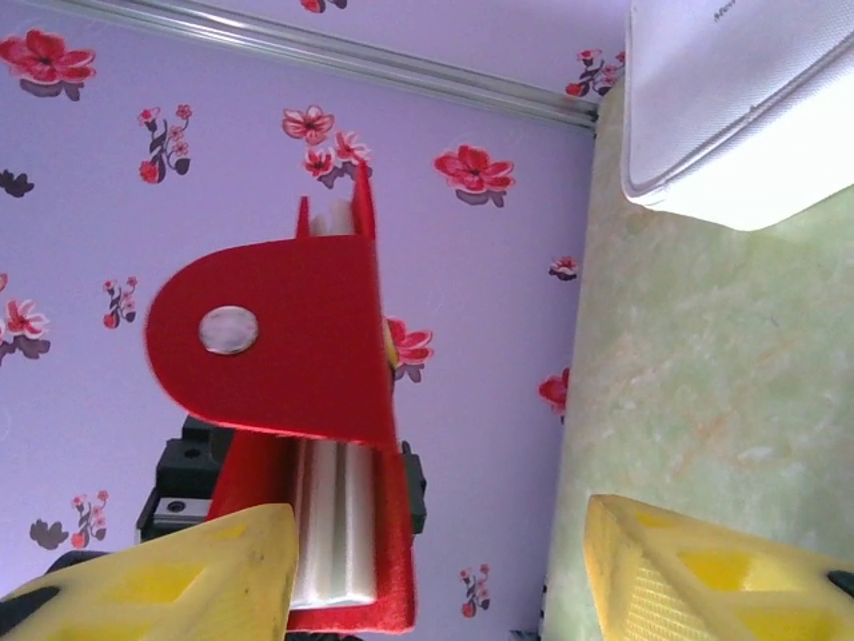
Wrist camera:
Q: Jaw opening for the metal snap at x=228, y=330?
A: Around 1.0 centimeters
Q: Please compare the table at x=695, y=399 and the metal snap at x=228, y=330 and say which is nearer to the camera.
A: The metal snap
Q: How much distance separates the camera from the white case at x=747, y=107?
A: Around 27.0 centimeters
